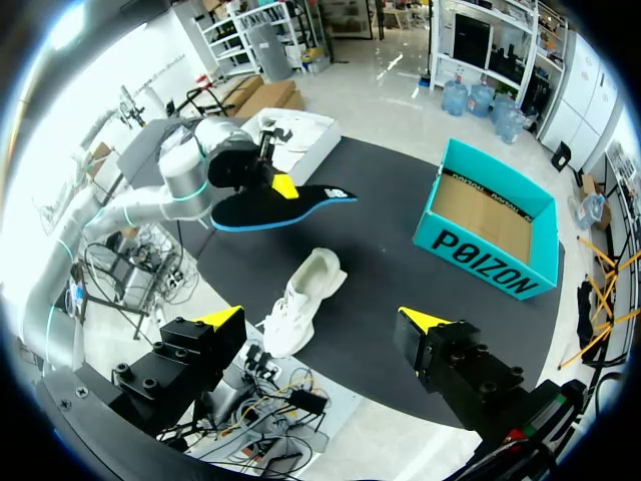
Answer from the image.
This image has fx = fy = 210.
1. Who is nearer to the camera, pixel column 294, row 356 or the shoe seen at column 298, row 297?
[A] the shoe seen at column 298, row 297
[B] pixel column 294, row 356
A
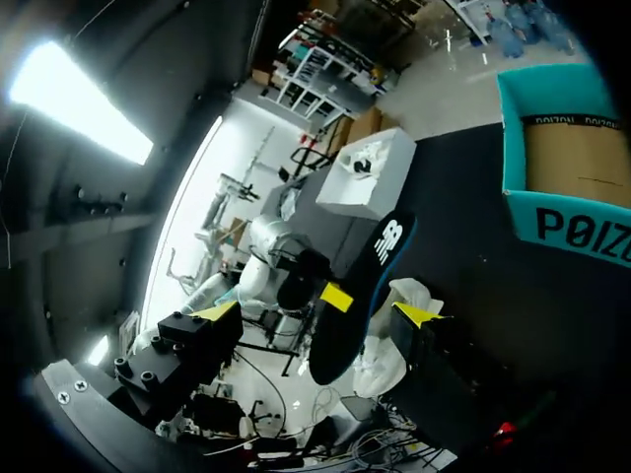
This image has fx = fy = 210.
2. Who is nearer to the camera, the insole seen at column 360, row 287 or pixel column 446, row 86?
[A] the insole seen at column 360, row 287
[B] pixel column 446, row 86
A
